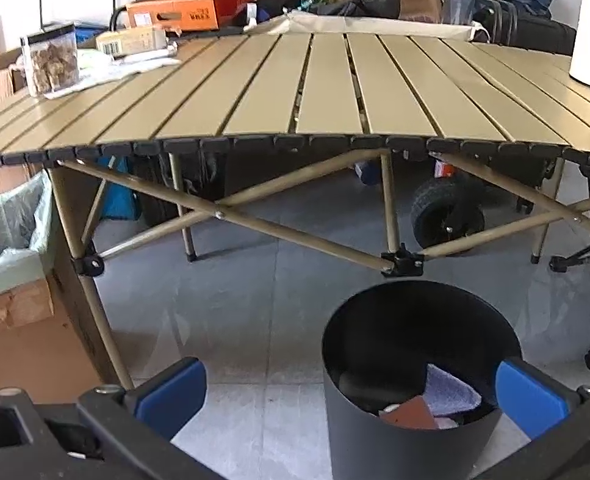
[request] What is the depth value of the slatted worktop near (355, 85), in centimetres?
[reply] 48.7 centimetres
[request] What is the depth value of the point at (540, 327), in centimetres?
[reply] 82.6 centimetres
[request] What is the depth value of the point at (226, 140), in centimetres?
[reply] 36.1 centimetres
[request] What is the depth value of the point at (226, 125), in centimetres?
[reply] 38.6 centimetres
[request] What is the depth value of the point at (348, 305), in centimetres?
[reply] 52.7 centimetres
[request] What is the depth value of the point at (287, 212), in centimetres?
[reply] 123.4 centimetres
